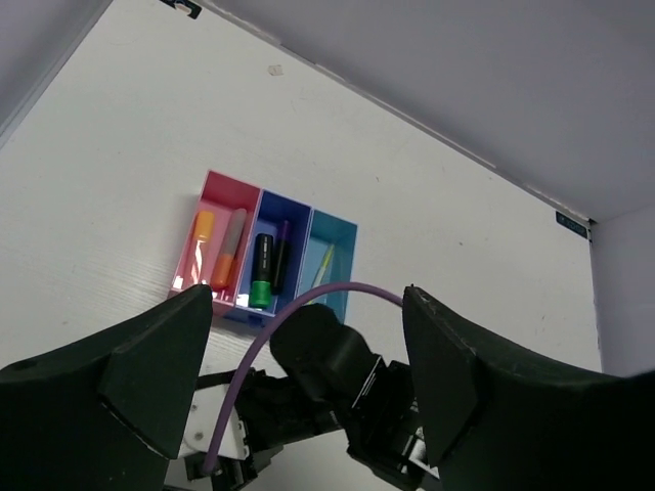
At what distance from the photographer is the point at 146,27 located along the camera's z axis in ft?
2.074

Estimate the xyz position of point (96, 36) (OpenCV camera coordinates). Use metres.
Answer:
(-0.332, -0.317, 0.591)

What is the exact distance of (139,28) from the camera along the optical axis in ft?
2.055

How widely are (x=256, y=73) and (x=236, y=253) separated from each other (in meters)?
0.345

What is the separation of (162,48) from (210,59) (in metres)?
0.075

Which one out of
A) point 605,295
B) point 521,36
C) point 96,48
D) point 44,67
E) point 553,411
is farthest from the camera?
point 605,295

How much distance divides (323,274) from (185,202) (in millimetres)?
226

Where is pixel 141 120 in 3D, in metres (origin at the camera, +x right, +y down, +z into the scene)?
(-0.258, -0.186, 0.576)

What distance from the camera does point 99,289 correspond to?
48.2 cm

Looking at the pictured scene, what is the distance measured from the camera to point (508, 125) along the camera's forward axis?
0.809 meters

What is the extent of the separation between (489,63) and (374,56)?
20.5cm

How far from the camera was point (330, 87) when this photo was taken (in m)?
0.759

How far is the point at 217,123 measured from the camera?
2.058 feet

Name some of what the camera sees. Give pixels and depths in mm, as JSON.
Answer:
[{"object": "black cap", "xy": [263, 270], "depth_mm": 557}, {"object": "thin yellow pen", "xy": [324, 264], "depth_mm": 616}]

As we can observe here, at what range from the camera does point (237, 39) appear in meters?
0.702

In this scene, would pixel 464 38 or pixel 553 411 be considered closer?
pixel 553 411

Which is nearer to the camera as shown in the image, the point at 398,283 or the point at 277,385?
the point at 277,385

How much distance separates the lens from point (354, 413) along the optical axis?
1.003 ft
